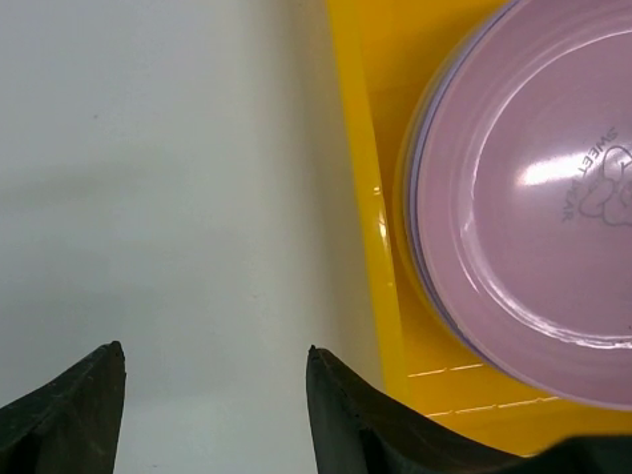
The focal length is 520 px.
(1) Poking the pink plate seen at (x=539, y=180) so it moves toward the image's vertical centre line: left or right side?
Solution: right
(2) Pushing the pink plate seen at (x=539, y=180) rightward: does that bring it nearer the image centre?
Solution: no
